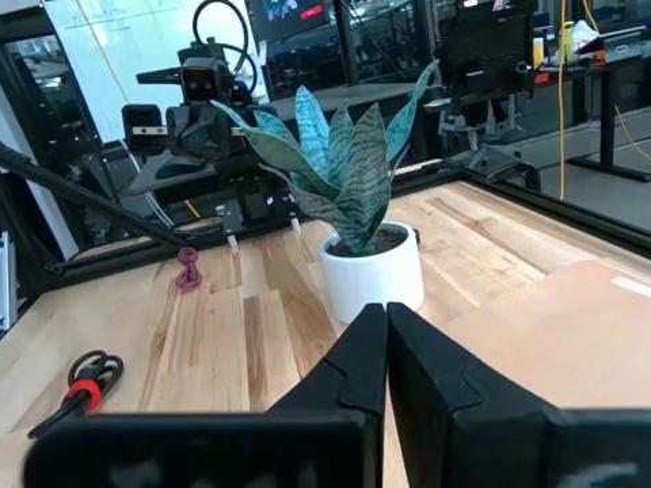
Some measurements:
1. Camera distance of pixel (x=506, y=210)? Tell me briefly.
About 61 centimetres from the camera.
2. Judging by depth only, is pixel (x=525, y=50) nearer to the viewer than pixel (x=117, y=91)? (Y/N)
Y
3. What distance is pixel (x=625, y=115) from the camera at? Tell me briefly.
Roughly 411 centimetres.
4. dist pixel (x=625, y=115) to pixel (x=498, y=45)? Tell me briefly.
roughly 279 centimetres
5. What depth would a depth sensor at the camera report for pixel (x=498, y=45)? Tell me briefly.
222 centimetres or so.
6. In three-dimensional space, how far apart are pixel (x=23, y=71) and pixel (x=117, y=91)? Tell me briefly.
About 92 centimetres, straight-line.
